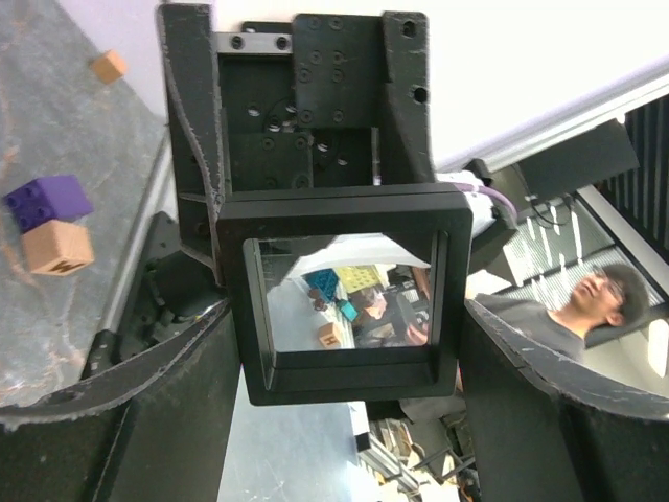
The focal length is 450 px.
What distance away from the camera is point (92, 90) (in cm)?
49.7

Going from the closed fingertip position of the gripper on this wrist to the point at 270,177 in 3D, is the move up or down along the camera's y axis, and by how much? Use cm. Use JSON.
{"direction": "up", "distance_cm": 5.3}

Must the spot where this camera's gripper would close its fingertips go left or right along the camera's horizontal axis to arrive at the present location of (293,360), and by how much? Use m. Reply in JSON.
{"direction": "left", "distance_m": 0.020}

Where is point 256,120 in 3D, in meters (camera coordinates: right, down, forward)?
(-0.036, -0.061, 0.215)

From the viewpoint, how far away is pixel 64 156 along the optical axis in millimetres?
414

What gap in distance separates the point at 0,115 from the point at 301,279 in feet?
1.804

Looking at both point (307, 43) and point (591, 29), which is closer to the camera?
point (307, 43)

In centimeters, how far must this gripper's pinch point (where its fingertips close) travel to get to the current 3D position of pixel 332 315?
77.2

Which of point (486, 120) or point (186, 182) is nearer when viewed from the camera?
point (186, 182)

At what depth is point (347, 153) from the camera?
0.737 feet

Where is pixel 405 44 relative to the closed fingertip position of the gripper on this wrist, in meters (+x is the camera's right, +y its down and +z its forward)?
(0.025, -0.109, 0.045)

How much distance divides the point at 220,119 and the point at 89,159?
33.6 centimetres

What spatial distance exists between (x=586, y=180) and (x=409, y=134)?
879mm

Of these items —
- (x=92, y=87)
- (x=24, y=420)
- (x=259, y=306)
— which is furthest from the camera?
(x=92, y=87)

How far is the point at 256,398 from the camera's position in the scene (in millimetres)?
149

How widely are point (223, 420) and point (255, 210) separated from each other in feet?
0.188

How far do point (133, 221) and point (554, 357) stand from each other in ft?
1.479

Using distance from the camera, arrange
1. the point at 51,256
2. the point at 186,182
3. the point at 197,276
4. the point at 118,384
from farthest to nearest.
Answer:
the point at 197,276, the point at 51,256, the point at 186,182, the point at 118,384

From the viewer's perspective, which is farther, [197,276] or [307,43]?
[197,276]

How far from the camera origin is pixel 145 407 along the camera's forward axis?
7.8cm

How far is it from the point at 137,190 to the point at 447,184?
1.450ft

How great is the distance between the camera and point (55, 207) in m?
0.335

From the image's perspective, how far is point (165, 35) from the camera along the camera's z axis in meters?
0.179

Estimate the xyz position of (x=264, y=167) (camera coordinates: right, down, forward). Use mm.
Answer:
(-32, -38, 210)

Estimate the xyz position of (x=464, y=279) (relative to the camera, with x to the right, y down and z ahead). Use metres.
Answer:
(0.037, 0.008, 0.127)

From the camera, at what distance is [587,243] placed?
4.350m

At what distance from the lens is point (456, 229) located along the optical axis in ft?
0.392
